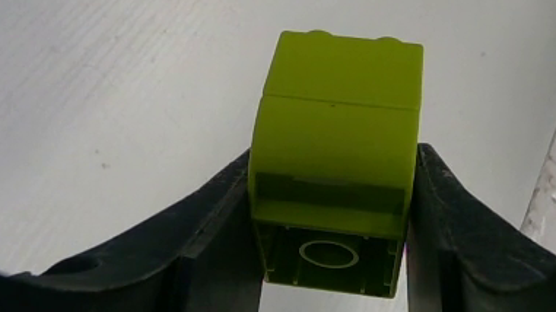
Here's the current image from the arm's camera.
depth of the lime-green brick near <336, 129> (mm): 109
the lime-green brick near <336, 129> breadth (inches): 1.2
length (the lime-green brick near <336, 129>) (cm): 5.7
